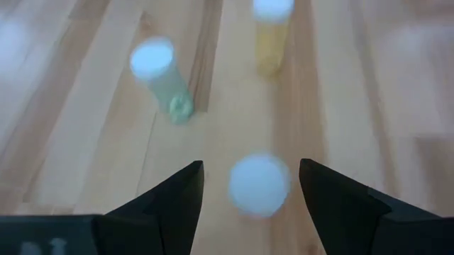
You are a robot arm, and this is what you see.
Q: Sweeping upward from the bottom border of the picture, would the small white-capped medicine bottle seen at 154,70 be reached after the white cap seen at 267,13?
A: no
Q: Suppose this picture is shown in a mirrored, selfie-style preview. Does the small white-capped medicine bottle seen at 154,70 appear on the right or left side of the white cap seen at 267,13?
A: right
Q: Which piece, left or right, would the white cap seen at 267,13 land in if the picture were sliced top to bottom at a point between the white cap seen at 267,13 and the small white-capped medicine bottle seen at 154,70?
A: right
